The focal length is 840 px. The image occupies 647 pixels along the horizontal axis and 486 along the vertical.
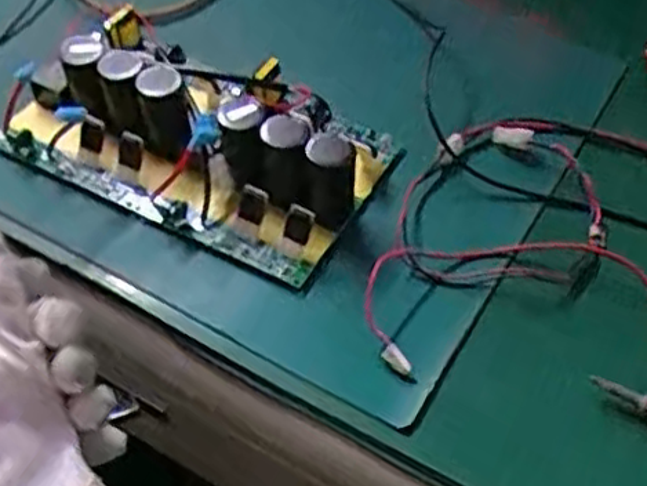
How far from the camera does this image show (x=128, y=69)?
0.54 m

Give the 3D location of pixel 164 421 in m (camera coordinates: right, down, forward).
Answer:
(-0.102, 0.115, 0.539)

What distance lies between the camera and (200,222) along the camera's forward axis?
0.53 metres

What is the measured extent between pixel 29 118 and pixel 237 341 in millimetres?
248

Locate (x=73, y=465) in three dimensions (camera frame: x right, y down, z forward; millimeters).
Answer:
(-108, 96, 361)

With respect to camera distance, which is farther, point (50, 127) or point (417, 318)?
point (50, 127)

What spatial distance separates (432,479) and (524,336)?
0.328 ft

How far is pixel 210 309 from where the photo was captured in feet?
1.60

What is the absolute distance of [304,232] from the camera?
49.9 cm

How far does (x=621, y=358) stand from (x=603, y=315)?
0.104 ft

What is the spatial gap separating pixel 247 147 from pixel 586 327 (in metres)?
0.23

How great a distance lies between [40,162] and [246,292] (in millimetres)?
180

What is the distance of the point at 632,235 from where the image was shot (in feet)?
1.69

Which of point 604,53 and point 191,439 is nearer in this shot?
point 191,439

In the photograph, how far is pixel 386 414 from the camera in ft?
1.44

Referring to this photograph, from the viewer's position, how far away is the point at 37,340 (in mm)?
377

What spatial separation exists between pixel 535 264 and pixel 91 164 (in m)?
0.29

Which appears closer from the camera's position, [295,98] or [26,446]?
[26,446]

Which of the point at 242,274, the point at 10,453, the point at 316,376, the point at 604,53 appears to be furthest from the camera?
the point at 604,53

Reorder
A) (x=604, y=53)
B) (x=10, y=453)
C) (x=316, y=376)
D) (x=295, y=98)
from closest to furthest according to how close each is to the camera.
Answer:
(x=10, y=453)
(x=316, y=376)
(x=295, y=98)
(x=604, y=53)

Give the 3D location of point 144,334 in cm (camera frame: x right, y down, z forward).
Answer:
(-10.6, 5.4, 49.7)

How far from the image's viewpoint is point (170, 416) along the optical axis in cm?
52.7

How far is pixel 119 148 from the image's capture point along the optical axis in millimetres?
551
